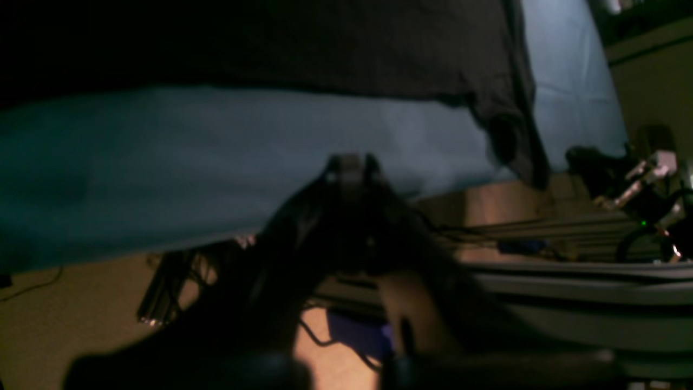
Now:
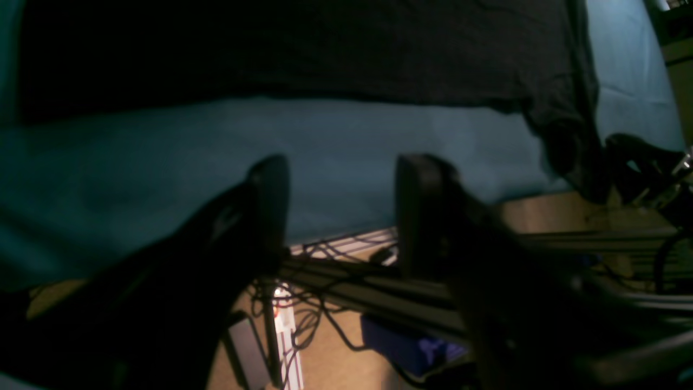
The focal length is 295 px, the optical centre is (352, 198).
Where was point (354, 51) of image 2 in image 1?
[301, 44]
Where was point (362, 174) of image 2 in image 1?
[313, 163]
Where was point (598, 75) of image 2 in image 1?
[535, 76]
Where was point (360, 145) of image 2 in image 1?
[310, 135]
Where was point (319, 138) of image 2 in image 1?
[268, 128]
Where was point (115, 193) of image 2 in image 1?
[40, 181]
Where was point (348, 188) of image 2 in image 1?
[299, 177]
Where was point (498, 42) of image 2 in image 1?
[442, 42]
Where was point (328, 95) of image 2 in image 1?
[275, 85]
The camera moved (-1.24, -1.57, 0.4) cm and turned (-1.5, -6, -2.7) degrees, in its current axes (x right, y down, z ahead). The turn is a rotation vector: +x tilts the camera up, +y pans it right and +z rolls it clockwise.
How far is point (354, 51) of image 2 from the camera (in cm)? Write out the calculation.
In image 1: (301, 44)
Lens distortion: small
Without the rotation = (301, 44) rotated by (1.5, 6, 2.7) degrees = (339, 34)
Disparity in y = 34 - 51 = -17 px
Pixels from centre = 34 - 198 = -164 px
Depth = (focal length × move down - pixels from centre × move ahead) / disparity = (295 × (-1.57) - (-164) × 0.4) / (-17) = (-463.15 - (-65.6)) / (-17) = -397.55 / (-17) = 23.4 cm
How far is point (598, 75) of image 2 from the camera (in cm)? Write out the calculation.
In image 1: (535, 76)
Lens distortion: small
Without the rotation = (535, 76) rotated by (1.5, 6, 2.7) degrees = (590, 67)
Disparity in x = 590 - 598 = -8 px, too small to triangulate
Estimated depth ≈ 51.2 cm
